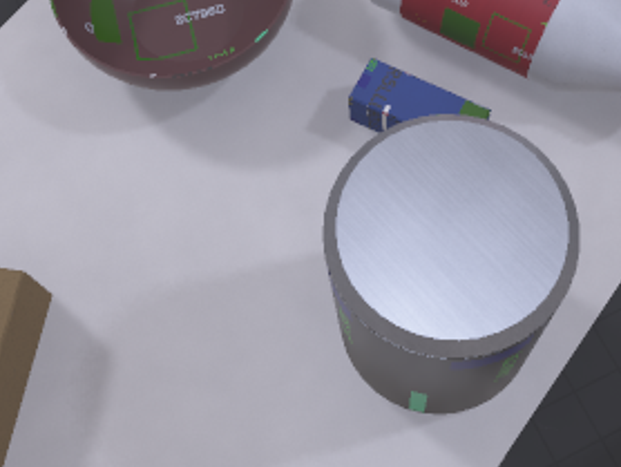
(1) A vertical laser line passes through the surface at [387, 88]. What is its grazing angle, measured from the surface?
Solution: 90 degrees
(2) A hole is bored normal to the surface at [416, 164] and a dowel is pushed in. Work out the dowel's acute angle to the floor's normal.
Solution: 0 degrees
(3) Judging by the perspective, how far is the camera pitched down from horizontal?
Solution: 71 degrees
